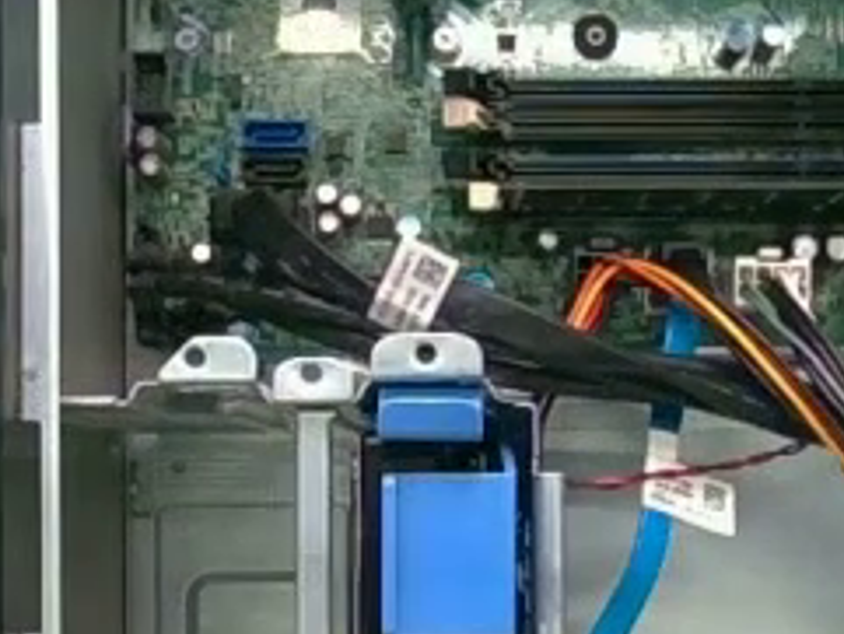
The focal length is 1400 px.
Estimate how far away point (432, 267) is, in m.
0.284
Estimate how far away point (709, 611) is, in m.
0.376
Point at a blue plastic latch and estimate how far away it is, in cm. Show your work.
Position in the image: (446, 523)
Edges: (383, 556), (516, 556)
Apparent size = 516 - 383 = 133 px
True size ≈ 2.1 cm
Distance from the camera = focal length * true size / apparent size = 1400 * 2.1 / 133 = 22.1 cm
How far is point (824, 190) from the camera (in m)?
0.327
